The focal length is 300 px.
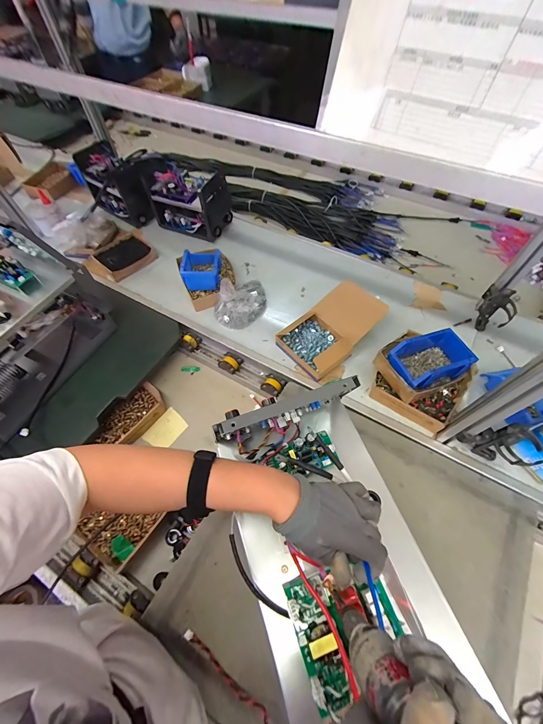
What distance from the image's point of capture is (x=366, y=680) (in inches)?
8.69

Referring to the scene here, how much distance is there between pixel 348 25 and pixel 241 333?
25.67 inches

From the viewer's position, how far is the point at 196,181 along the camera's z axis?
0.99 m

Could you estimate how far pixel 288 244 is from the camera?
108.6 cm

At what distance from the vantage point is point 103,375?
31.09 inches

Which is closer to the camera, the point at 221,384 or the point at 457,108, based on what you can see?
the point at 457,108

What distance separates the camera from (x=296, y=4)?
698mm

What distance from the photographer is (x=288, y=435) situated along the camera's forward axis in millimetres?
491

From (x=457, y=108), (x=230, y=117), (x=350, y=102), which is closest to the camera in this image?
(x=457, y=108)

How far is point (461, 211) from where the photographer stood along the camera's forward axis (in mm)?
1285

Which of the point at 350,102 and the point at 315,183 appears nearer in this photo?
the point at 350,102

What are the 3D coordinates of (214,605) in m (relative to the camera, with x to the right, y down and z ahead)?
(-0.107, 0.459, 0.565)

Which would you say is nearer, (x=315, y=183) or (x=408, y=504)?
(x=408, y=504)

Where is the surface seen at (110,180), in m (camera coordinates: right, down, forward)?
(-0.525, -0.594, 0.981)

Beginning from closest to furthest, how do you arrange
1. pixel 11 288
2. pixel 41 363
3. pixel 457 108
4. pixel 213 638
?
pixel 457 108, pixel 213 638, pixel 11 288, pixel 41 363

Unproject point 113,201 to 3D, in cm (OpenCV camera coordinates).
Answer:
(-55.9, -57.0, 106.6)

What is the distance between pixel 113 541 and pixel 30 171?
1531mm

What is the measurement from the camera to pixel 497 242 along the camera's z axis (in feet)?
3.98

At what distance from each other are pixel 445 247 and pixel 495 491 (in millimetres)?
938

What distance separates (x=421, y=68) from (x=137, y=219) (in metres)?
1.04

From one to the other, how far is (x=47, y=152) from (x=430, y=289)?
160.1 centimetres

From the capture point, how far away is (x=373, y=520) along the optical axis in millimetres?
357

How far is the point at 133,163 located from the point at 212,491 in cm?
106.9
